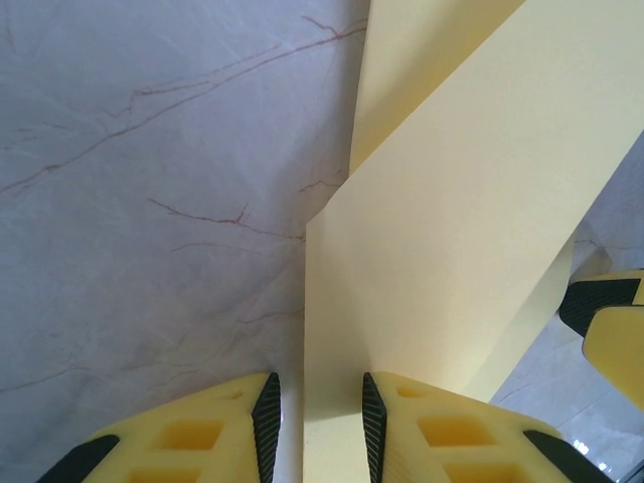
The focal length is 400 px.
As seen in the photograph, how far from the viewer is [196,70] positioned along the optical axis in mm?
64

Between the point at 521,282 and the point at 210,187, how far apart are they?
10.4 centimetres

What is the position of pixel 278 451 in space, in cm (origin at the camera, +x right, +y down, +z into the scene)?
(-1.0, 5.3, 10.0)

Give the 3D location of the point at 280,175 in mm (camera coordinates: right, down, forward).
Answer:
(-7, -13, 77)

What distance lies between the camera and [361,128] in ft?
0.267

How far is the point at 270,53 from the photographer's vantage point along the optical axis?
6.9 cm

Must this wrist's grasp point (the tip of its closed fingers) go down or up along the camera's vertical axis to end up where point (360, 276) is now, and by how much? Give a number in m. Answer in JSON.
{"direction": "up", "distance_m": 0.028}

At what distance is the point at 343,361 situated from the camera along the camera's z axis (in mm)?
97

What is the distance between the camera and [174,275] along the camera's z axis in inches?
2.88

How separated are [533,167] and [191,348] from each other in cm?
10.2

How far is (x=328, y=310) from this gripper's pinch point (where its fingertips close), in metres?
0.020

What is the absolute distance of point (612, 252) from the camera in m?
0.150

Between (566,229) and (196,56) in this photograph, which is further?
(566,229)

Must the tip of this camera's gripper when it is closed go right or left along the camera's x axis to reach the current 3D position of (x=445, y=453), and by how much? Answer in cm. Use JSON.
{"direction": "right", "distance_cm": 1.8}

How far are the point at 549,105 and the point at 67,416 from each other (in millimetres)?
134

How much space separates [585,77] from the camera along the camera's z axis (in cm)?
11.1

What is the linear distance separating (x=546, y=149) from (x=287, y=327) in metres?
0.088

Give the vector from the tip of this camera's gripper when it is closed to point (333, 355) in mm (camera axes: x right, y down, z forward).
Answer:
(3, -8, 2)

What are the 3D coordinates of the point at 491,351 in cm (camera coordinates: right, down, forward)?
(5.9, 3.6, 13.1)

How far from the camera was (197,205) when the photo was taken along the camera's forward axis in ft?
0.234

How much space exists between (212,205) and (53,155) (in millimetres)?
25

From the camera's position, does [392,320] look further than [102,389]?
Yes

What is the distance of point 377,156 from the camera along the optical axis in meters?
0.083

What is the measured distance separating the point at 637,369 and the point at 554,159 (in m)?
0.059

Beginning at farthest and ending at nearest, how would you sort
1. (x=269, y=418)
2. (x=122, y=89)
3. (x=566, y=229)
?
1. (x=566, y=229)
2. (x=269, y=418)
3. (x=122, y=89)

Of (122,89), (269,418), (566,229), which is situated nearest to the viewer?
(122,89)
